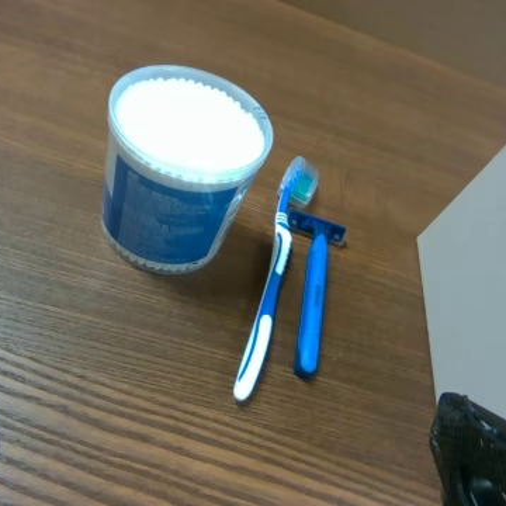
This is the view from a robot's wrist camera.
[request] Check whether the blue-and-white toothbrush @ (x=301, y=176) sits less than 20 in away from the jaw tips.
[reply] yes
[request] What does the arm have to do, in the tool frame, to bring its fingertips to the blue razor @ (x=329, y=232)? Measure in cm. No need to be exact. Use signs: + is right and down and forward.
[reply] +8, +5, +21
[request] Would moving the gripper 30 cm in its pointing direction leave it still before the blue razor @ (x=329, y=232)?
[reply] no
